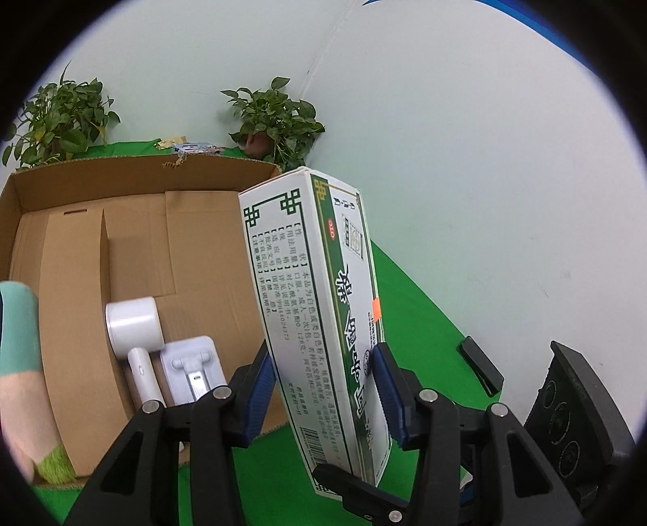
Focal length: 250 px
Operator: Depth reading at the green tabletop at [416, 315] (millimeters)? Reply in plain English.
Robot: 537 mm.
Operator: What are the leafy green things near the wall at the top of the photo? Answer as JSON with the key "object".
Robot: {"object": "potted plants"}
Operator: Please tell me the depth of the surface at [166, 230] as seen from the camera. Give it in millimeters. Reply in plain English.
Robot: That's 273 mm.
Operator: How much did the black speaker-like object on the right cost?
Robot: I can't tell its price from the photo.
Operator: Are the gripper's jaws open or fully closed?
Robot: The gripper's jaws are partly open, one on each side of a carton.
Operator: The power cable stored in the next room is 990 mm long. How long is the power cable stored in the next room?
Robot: The power cable is 990 mm long.
